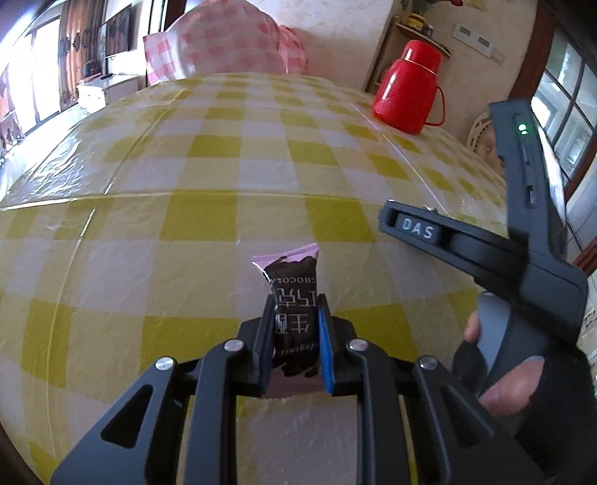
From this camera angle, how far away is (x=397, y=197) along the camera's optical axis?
24.1 centimetres

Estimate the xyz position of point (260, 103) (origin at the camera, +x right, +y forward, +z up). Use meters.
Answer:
(-0.066, 0.348, 0.252)

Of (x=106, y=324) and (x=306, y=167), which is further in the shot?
(x=306, y=167)

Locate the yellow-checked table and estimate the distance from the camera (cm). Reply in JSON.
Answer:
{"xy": [187, 224], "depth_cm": 15.3}

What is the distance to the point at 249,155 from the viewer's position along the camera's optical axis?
0.743 ft

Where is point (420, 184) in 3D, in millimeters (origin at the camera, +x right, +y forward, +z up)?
(172, 282, 85)

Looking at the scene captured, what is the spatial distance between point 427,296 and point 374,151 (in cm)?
23.6

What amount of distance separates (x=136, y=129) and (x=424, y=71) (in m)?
0.555

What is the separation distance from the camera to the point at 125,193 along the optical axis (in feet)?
0.514

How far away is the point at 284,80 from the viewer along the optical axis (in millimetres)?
519

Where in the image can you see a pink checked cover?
(224, 41)

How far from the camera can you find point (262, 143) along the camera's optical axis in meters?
0.248

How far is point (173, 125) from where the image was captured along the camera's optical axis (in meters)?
0.246

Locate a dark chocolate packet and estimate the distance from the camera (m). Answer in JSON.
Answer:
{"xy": [289, 276], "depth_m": 0.115}

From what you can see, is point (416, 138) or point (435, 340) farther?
point (416, 138)

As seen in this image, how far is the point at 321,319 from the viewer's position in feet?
0.323

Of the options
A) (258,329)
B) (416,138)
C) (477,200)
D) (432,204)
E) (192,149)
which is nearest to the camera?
(258,329)

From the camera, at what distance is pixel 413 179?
28.7 cm

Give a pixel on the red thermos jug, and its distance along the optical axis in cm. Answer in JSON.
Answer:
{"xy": [409, 90], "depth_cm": 37.5}

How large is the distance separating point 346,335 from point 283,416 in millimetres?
57

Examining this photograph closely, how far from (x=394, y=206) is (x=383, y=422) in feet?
0.348
